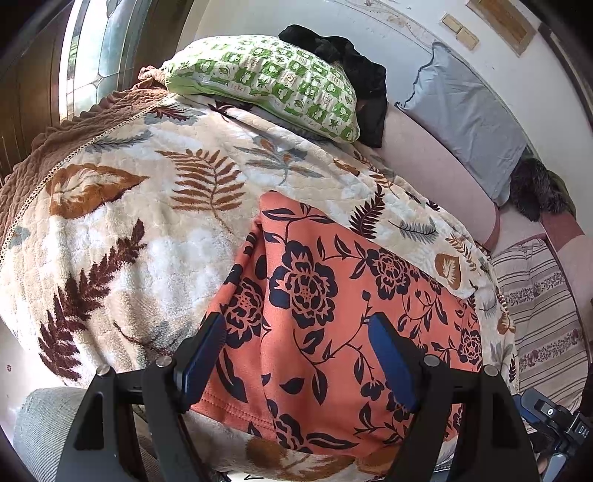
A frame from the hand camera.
Give me the range from the camera to the spot at pixel column 234, row 359. Answer: Around 0.176 m
What distance separates the spot at pixel column 144, row 342 from the camera? Answer: Around 0.150 m
Where along the depth axis is the spot at pixel column 112, row 320, counting from the camera? Answer: Around 0.146 m
What depth does the camera see the spot at pixel column 164, row 323 at? Answer: Around 0.170 m
Is the spot at pixel column 390, row 222 less than 0.3 m away from where the picture was taken? Return a boolean. Answer: False
Depth reading at the spot at pixel column 330, row 354? Answer: Around 0.191 m
